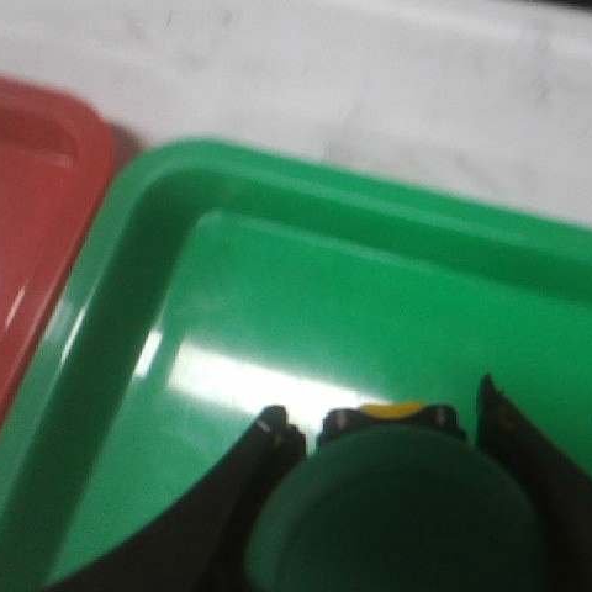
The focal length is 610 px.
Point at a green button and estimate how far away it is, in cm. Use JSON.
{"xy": [398, 511], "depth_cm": 7.3}
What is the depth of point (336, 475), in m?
0.075
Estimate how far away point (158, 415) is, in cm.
24.0
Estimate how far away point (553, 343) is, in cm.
23.4
